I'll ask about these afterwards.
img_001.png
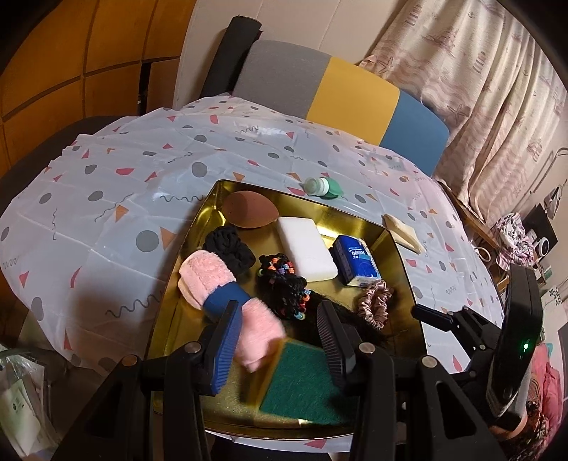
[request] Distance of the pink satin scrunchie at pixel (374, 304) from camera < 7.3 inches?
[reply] No.
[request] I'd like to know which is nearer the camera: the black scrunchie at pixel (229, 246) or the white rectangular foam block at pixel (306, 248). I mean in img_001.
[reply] The black scrunchie.
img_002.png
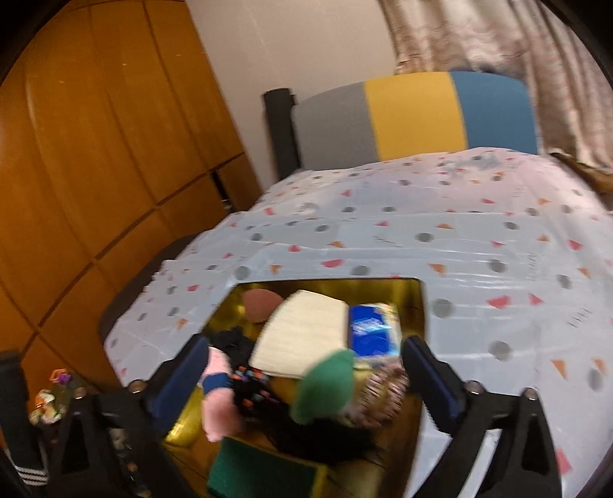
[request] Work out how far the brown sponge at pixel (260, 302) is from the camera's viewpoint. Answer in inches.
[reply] 12 inches.
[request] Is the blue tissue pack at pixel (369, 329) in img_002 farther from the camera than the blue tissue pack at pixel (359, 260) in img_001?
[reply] No.
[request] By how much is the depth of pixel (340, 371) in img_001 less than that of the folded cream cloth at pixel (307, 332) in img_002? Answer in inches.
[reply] 7 inches.
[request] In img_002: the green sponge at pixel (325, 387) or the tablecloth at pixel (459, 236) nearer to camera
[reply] The green sponge.
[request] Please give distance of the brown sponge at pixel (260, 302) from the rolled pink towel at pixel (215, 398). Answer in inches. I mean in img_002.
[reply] 6 inches.
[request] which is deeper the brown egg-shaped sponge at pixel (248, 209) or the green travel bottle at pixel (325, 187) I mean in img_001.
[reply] The green travel bottle.
